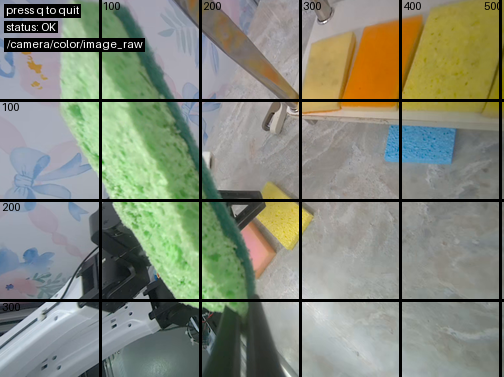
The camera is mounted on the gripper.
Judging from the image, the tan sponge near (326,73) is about 11.9 centimetres long.
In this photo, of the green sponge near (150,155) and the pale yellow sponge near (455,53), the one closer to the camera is the green sponge.
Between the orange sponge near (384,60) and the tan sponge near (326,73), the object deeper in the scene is the tan sponge.
